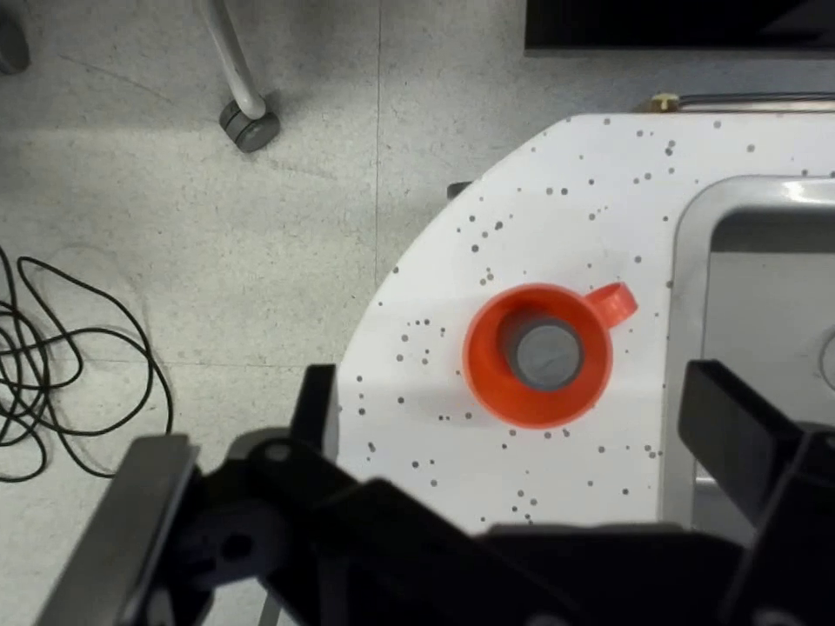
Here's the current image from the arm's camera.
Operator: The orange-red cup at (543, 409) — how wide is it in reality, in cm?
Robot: 5.8
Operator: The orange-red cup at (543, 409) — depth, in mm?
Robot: 267
